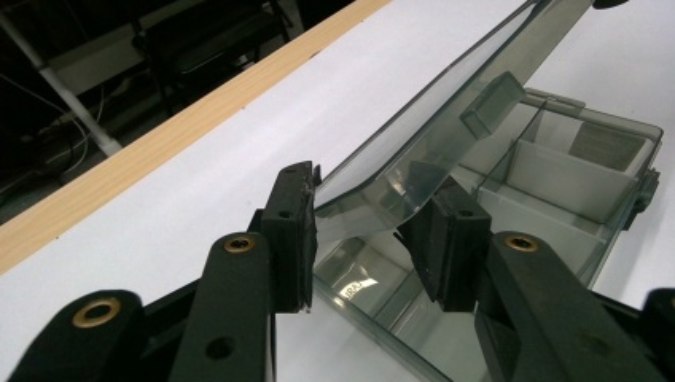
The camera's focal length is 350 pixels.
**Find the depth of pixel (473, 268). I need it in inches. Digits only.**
3.2

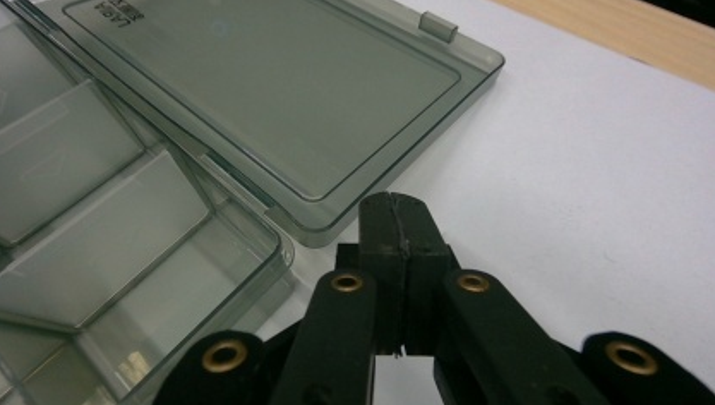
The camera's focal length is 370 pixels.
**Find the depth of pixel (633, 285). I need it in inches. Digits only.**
5.4

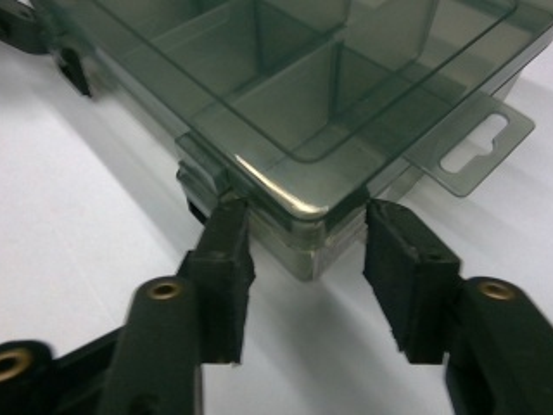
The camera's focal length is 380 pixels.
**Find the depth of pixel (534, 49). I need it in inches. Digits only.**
5.2

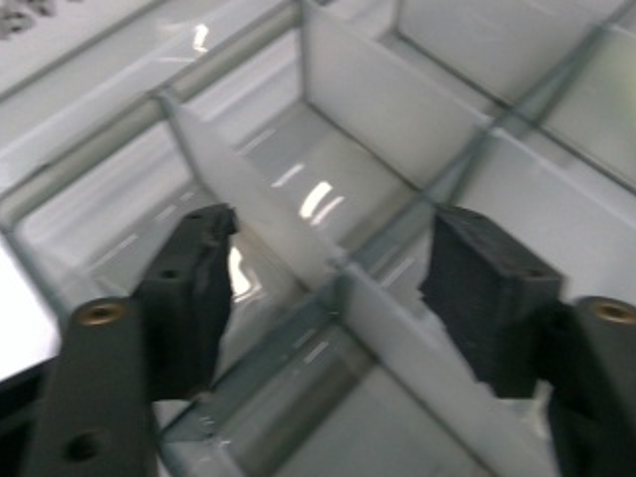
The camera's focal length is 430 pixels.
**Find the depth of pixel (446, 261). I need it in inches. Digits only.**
3.3

